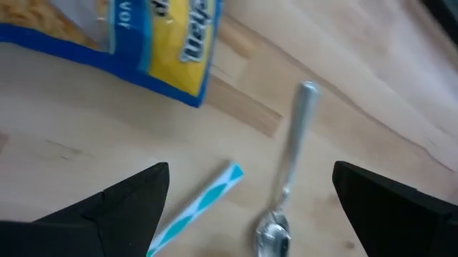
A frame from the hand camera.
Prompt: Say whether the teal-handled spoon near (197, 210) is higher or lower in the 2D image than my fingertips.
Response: lower

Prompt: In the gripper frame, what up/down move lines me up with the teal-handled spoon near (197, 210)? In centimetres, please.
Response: down by 6.3

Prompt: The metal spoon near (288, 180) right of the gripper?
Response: yes

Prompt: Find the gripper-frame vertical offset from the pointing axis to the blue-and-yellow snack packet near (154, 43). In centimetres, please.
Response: up by 5.7

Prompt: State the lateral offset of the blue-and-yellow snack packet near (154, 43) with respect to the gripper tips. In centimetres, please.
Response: left by 5.0

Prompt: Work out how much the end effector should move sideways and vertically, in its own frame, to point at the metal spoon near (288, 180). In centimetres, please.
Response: right by 4.5; down by 6.5

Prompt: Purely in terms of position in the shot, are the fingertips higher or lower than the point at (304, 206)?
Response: higher

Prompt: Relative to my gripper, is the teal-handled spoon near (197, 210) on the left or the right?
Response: left

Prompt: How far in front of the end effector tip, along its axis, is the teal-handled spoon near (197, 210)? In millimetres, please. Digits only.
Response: 49

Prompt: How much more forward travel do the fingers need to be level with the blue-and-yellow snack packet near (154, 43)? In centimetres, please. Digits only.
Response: 3.2

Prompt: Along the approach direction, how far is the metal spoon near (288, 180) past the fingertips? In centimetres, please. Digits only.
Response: 9.7

